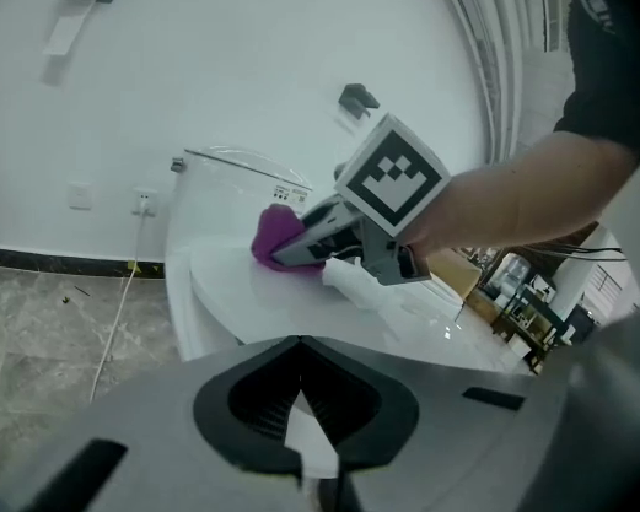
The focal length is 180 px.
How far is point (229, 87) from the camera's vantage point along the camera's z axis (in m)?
0.450

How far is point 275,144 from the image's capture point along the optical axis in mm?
671

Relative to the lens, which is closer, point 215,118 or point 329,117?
point 215,118

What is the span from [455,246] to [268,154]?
73.5 cm

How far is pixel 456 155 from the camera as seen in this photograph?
1725 millimetres

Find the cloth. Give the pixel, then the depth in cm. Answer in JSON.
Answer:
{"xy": [273, 236], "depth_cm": 21.4}

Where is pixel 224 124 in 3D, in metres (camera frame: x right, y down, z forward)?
(-0.330, -0.469, 0.516)

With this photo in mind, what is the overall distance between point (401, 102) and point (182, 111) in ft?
3.841

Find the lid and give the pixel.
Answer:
(261,301)

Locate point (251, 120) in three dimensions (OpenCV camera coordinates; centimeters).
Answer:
(-24.6, -50.6, 56.4)

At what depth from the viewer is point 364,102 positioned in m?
0.714

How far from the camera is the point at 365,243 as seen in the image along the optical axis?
0.166 meters

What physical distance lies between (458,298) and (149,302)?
1.539m

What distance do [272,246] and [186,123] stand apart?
24.27 inches

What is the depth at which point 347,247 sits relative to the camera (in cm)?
18.6

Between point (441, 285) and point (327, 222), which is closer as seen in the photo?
point (327, 222)

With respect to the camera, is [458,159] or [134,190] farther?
[458,159]

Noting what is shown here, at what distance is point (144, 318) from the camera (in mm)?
503

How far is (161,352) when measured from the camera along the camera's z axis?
46.2cm
